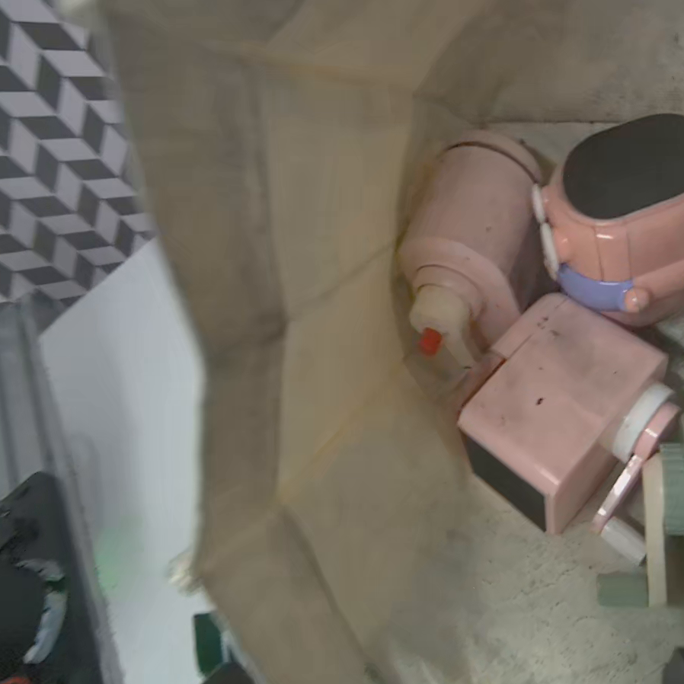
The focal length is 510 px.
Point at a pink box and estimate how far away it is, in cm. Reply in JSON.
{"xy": [558, 394], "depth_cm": 18.3}
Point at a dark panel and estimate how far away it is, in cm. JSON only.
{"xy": [641, 167], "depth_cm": 18.3}
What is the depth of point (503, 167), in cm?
21.1
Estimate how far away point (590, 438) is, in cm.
17.3
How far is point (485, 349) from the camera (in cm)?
21.4
